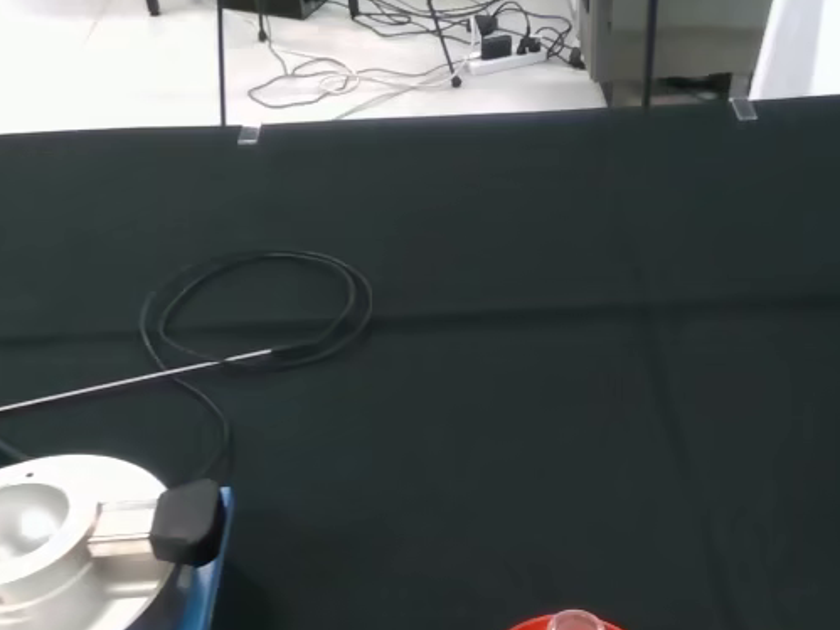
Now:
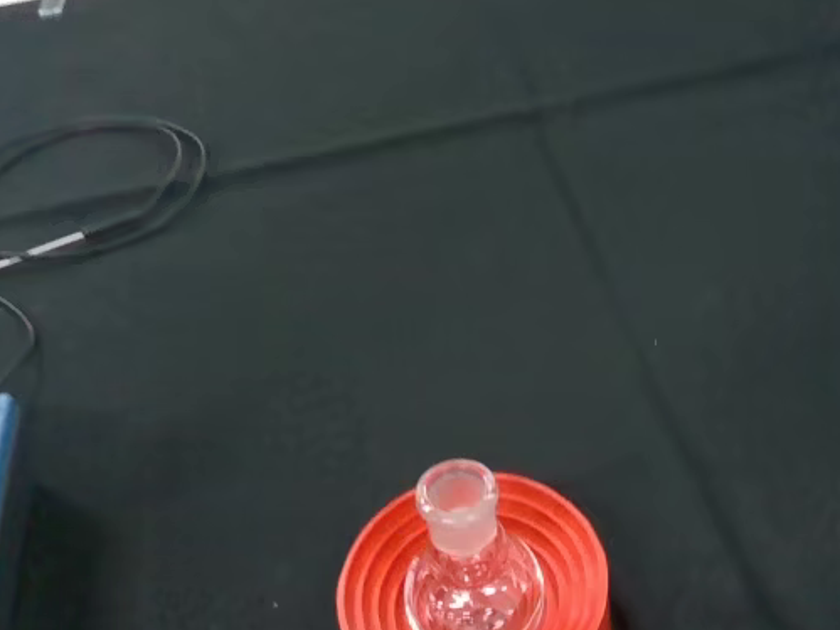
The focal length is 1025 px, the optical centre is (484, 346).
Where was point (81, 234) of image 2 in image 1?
[269, 351]
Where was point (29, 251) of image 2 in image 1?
[228, 359]
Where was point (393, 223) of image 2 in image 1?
[518, 384]
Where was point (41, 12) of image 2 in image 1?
[239, 141]
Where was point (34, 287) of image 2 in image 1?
[228, 389]
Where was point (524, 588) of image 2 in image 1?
out of view
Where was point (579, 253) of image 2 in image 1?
[667, 438]
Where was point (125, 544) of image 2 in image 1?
[293, 619]
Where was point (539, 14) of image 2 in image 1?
[654, 217]
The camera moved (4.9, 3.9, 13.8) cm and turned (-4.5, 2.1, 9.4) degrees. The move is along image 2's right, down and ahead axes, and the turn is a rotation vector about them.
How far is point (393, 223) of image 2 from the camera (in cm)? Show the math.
Same point in image 1: (518, 384)
Lens distortion: small
With the camera's turn undone = (518, 384) rotated by (4.5, -2.1, -9.4) degrees = (480, 301)
Shift in x = 480 − 393 = 87 px
Pixels from centre = 480 − 484 = -4 px
Depth = (focal length × move right − pixels from centre × move ahead) / shift = (1025 × 4.9 − (-4) × 13.8) / 87 = (5022.5 − (-55.2)) / 87 = 5077.7 / 87 = 58.4 cm
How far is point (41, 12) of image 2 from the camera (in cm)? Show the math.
Same point in image 1: (239, 141)
Lens distortion: small
With the camera's turn undone = (239, 141) rotated by (4.5, -2.1, -9.4) degrees = (156, 101)
Shift in x = 156 − 41 = 115 px
Pixels from centre = 156 − 484 = -328 px
Depth = (focal length × move right − pixels from centre × move ahead) / shift = (1025 × 4.9 − (-328) × 13.8) / 115 = (5022.5 − (-4526.4)) / 115 = 9548.9 / 115 = 83.0 cm
